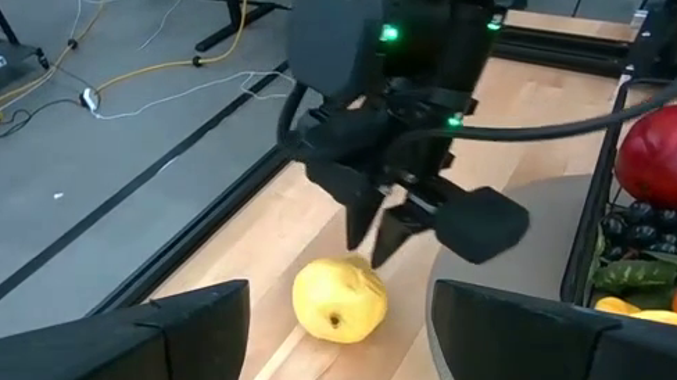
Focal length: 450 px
Quick one: fingertip distance to the yellow fruit seen at <339, 293>? Report lengths in m.
0.282
